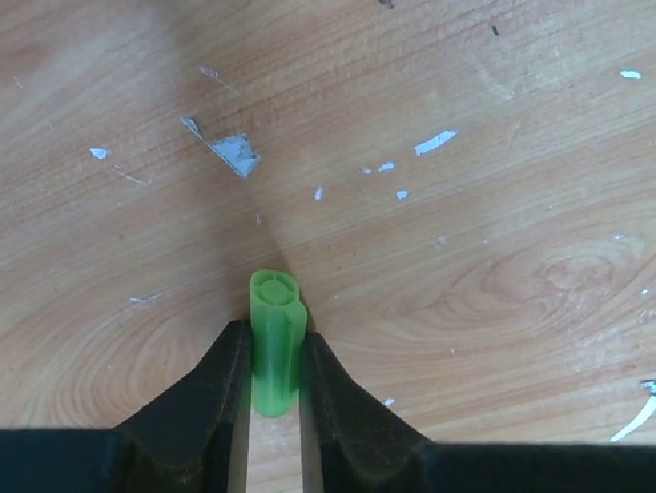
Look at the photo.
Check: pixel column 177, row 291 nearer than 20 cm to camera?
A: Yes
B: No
A: Yes
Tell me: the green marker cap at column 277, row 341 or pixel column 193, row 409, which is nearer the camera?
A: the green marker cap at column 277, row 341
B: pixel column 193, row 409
B: pixel column 193, row 409
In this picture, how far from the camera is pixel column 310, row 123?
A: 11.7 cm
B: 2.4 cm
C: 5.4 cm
A: 11.7 cm
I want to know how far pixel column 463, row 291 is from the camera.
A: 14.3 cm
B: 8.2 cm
A: 14.3 cm
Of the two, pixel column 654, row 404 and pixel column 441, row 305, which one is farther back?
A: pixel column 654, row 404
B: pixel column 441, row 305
A: pixel column 654, row 404
